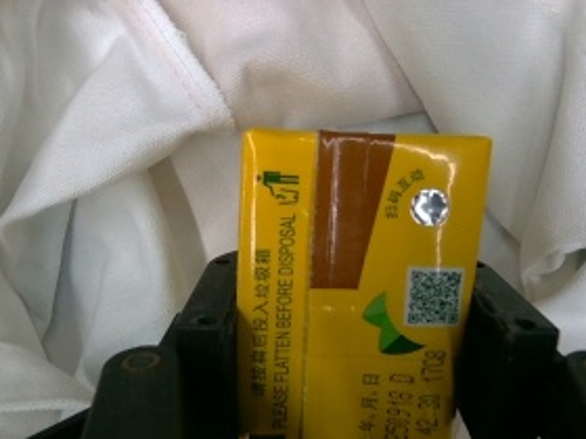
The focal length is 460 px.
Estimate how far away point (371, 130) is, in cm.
18.0
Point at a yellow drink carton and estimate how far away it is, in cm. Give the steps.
Location: (358, 314)
Opposite edges: (237, 310), (465, 318)
Span in pixels = sqrt((465 - 237)**2 + (318 - 310)**2) = 228 px
Actual span ~ 3.4 cm
Depth = focal length * actual span / span in pixels = 460 * 3.4 / 228 = 6.9 cm
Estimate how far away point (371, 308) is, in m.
0.065
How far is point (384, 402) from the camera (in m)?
0.069
